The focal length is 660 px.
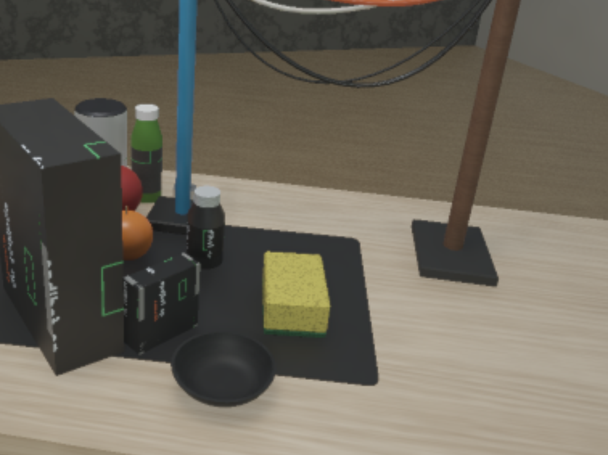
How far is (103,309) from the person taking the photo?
59.1 centimetres

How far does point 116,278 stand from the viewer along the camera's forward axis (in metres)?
0.58

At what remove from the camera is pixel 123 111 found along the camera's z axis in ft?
2.99

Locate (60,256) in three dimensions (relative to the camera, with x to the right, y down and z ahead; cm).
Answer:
(-20.3, 2.5, 53.7)

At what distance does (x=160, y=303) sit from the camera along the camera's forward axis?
24.47 inches

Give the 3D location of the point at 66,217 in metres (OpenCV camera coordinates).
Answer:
(-0.193, -0.007, 0.525)

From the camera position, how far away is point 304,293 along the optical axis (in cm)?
68.1

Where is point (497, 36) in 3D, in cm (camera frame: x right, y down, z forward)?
(20.7, -20.6, 72.3)

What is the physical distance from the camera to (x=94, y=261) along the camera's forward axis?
0.56 m

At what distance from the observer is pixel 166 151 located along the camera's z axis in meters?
2.60

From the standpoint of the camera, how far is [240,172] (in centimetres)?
249.7

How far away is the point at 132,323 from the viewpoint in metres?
0.62
